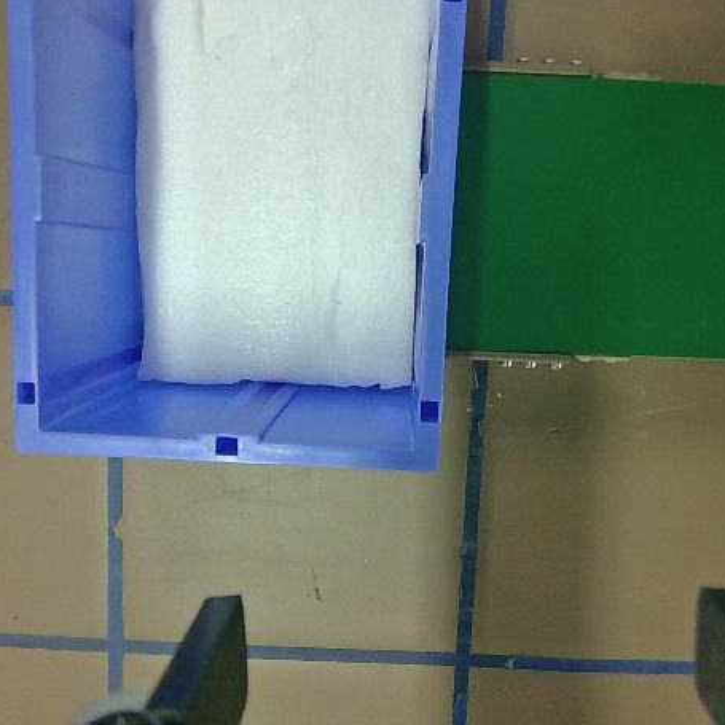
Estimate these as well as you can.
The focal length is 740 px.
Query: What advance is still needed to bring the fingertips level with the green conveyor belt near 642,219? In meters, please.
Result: 0.257 m.
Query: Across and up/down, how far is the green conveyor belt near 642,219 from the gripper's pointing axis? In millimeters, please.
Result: 114 mm to the right, then 98 mm up.
